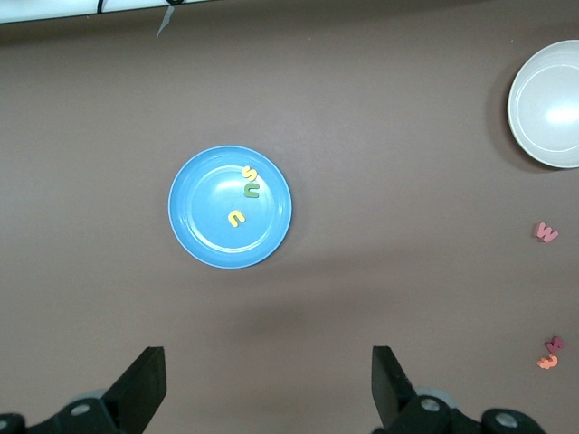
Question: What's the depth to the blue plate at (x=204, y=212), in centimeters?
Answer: It's roughly 57.9 cm from the lens.

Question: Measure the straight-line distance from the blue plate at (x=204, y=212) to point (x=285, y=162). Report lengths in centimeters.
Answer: roughly 15.8 cm

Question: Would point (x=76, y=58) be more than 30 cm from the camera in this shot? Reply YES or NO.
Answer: YES

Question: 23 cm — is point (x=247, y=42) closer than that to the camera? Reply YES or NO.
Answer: NO

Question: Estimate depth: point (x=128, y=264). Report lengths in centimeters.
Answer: Close to 59.3 cm.

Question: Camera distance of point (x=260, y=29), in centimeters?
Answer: Its depth is about 56.6 cm.

